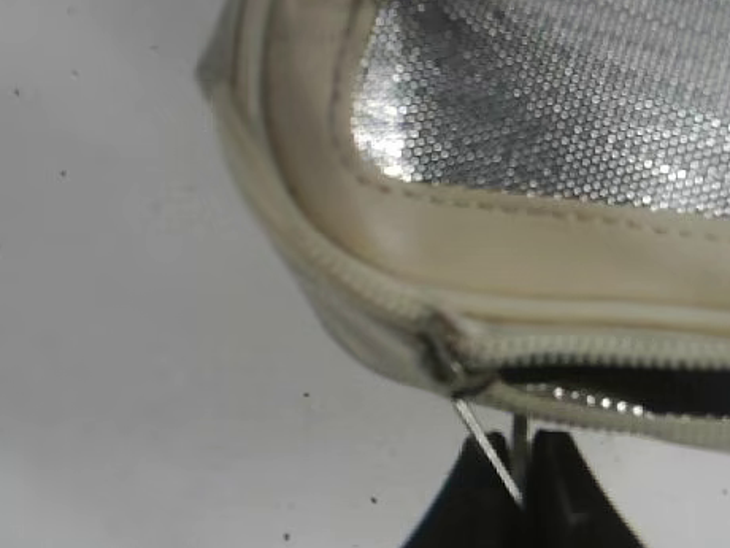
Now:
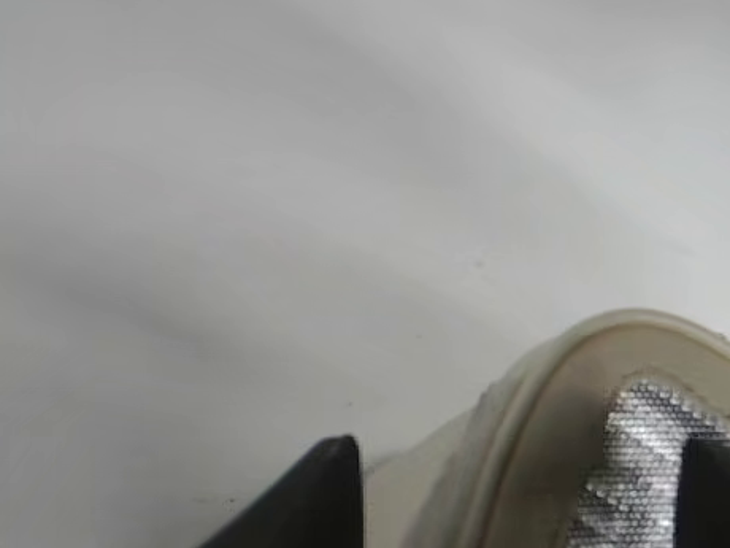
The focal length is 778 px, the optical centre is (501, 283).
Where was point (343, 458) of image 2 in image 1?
on the gripper
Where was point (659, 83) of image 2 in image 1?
out of view
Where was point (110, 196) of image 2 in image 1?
out of view
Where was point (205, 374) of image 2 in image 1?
out of view
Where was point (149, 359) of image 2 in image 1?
out of view
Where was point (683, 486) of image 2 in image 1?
on the gripper
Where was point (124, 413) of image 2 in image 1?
out of view
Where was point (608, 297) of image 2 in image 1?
out of view
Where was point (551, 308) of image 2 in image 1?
out of view
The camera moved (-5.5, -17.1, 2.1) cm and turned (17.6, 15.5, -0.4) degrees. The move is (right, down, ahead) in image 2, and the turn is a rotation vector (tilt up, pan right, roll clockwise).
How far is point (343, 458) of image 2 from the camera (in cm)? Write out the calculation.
In image 1: it moves with the camera, so can't triangulate
Depth by eye ≈ 10.7 cm
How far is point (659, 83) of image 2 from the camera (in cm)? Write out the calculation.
In image 1: out of view, so can't triangulate
Depth by eye ≈ 36.2 cm
